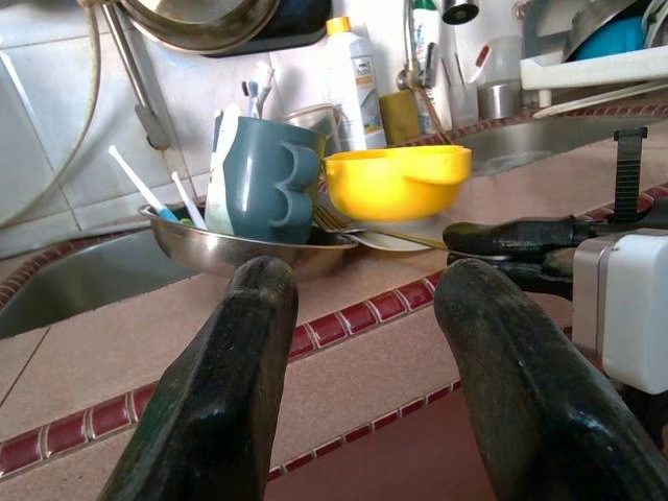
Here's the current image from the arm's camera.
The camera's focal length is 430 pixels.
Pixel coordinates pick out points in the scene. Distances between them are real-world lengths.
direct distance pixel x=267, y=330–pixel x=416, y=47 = 82.3cm
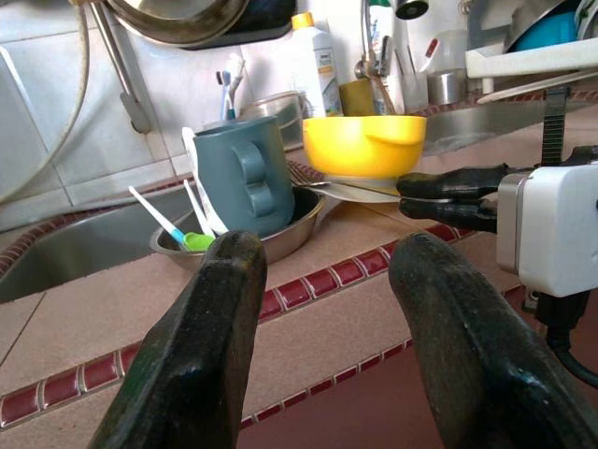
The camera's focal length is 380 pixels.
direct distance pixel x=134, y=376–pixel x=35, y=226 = 64.7cm
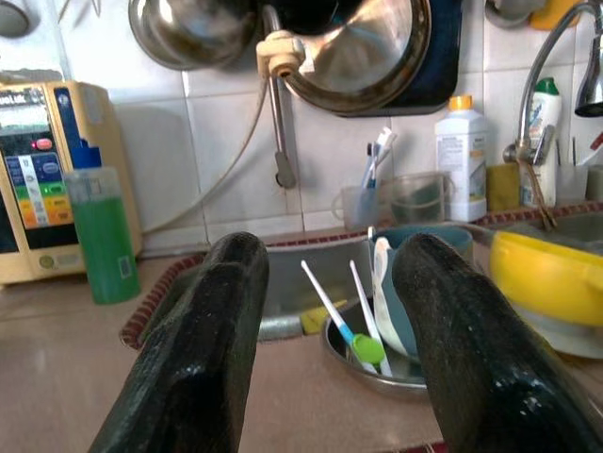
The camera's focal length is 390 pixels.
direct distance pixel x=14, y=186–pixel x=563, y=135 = 98.4cm
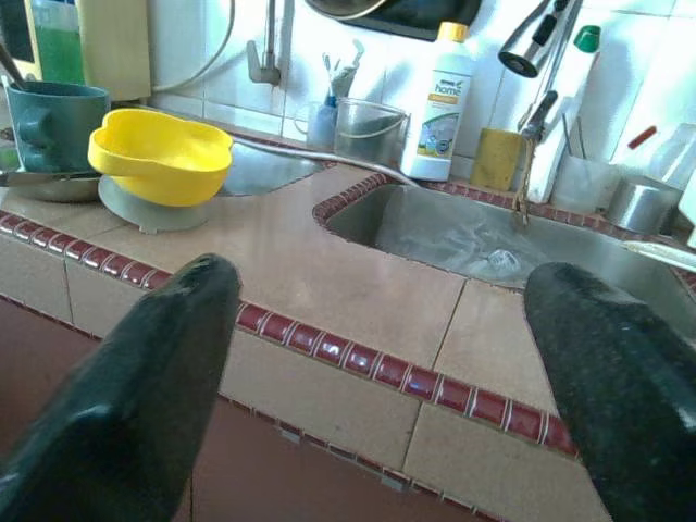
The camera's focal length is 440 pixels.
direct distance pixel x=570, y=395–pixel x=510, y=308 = 27.7cm
